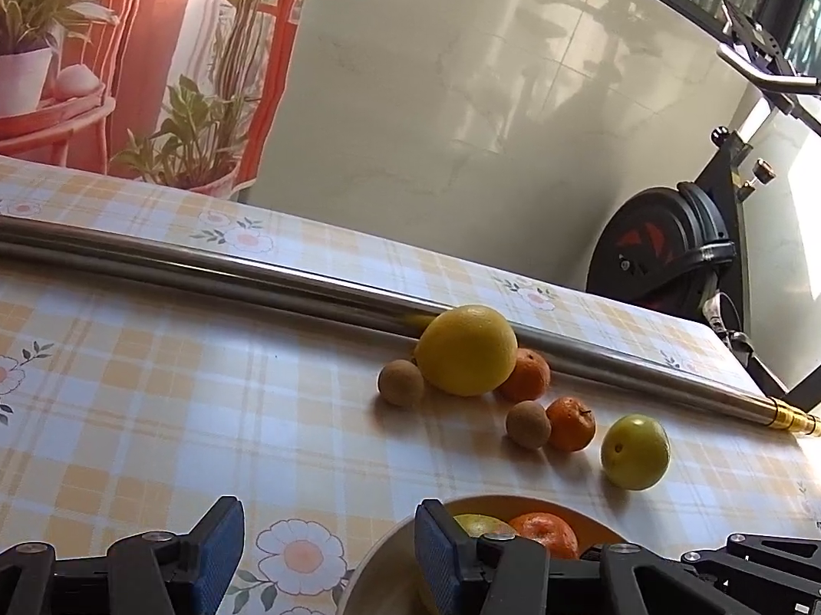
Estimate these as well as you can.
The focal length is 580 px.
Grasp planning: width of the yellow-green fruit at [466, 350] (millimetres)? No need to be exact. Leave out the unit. 62
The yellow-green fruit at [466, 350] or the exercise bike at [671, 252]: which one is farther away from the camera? exercise bike
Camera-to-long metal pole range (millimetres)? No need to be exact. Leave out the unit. 354
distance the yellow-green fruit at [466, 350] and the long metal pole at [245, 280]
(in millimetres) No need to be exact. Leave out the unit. 142
